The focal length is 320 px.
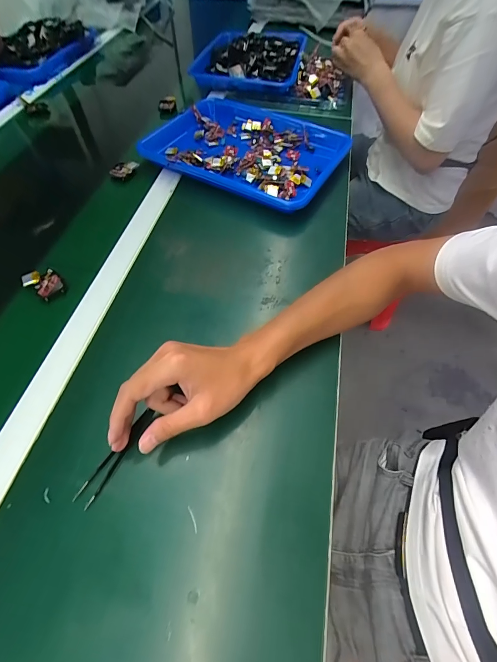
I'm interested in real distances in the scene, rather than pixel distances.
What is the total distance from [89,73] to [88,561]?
1.19 m

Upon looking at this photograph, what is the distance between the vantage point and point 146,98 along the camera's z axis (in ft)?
3.73

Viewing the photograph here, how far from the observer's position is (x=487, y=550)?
0.32 m

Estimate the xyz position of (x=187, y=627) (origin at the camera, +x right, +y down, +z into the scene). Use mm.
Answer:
(-47, 230, 246)

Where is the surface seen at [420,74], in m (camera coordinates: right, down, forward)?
(0.347, -0.517, 0.640)

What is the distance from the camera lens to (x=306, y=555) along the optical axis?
0.910 feet

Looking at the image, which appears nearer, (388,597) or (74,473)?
(74,473)

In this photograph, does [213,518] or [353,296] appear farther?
[353,296]

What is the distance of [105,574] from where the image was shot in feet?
0.87

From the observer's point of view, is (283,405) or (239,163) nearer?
(283,405)

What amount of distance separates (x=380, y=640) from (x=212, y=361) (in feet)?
1.24

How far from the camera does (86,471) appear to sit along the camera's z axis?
0.30 m

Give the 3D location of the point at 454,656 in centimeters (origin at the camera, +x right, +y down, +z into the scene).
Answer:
(20.7, 32.8, 31.9)

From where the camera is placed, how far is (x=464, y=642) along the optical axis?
31.7 centimetres

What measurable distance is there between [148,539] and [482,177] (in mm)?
1465

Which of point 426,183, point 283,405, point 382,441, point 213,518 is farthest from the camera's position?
point 426,183

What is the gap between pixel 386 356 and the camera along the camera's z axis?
118.9 centimetres

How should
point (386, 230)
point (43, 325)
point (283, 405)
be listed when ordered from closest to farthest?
point (283, 405)
point (43, 325)
point (386, 230)

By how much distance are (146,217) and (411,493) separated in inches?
23.71

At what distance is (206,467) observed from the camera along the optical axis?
309mm

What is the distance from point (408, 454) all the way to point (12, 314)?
22.88 inches

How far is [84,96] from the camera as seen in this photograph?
6.123ft

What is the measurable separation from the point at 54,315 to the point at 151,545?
12.69 inches
